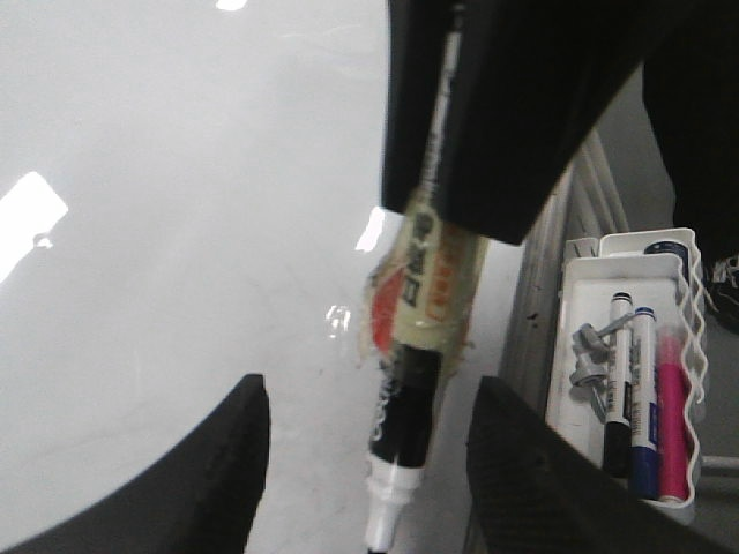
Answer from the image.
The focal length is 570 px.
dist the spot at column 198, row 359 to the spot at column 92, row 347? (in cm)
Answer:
Around 3.2cm.
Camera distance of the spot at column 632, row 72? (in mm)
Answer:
Approximately 109mm.
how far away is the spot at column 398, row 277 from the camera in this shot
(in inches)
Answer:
Its depth is about 5.2in.
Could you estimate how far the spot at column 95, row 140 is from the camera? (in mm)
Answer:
Roughly 224mm from the viewpoint.
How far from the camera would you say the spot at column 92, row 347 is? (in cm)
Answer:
Estimated at 18.1cm.
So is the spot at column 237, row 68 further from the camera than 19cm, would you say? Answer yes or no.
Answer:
Yes
